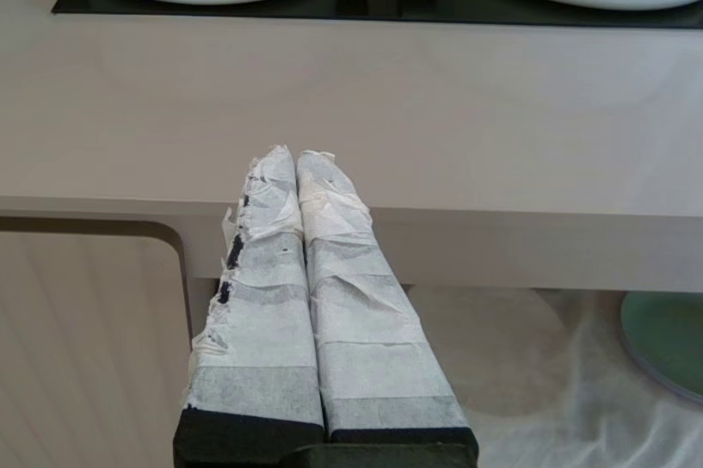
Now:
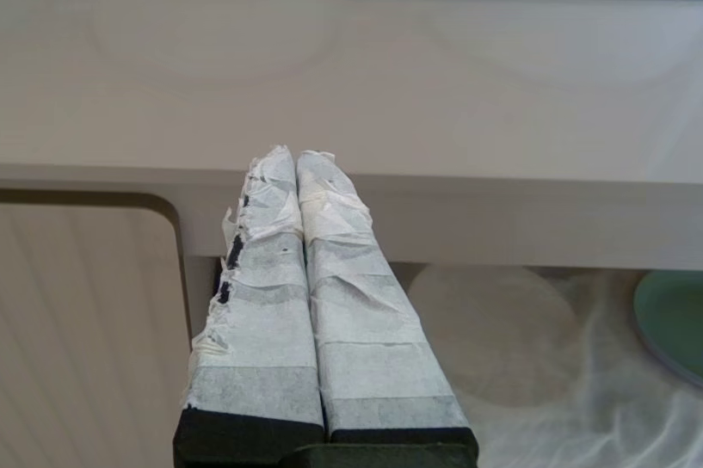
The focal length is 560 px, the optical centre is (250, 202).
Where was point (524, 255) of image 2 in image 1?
[508, 279]
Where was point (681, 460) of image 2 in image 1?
[665, 467]
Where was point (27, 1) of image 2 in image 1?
[36, 30]
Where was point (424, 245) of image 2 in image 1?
[414, 269]
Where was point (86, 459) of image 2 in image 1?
[91, 467]
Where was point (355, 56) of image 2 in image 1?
[350, 87]
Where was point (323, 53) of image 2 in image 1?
[319, 85]
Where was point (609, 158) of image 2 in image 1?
[587, 190]
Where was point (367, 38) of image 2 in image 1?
[361, 69]
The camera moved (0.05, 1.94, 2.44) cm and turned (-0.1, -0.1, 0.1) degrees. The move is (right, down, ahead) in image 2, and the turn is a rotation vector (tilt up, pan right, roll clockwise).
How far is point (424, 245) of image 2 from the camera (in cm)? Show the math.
Match in image 1: (414, 269)
Lens distortion: small
Without the rotation = (414, 269) rotated by (0.1, 0.1, -0.1) degrees = (415, 268)
Disparity in y = 268 - 245 = 23 px
Pixels from centre = 268 - 202 = 66 px
Depth = (focal length * move down - pixels from centre * move ahead) / disparity = (560 * 1.94 - 66 * 2.44) / 23 = (1086.4 - 161.04) / 23 = 925.36 / 23 = 40.2 cm
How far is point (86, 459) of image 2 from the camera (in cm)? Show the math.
Match in image 1: (91, 467)
Lens distortion: small
Without the rotation = (91, 467) rotated by (0.1, 0.1, -0.1) degrees = (93, 466)
Disparity in x = 93 - 86 = 7 px, too small to triangulate
Depth: about 68.9 cm
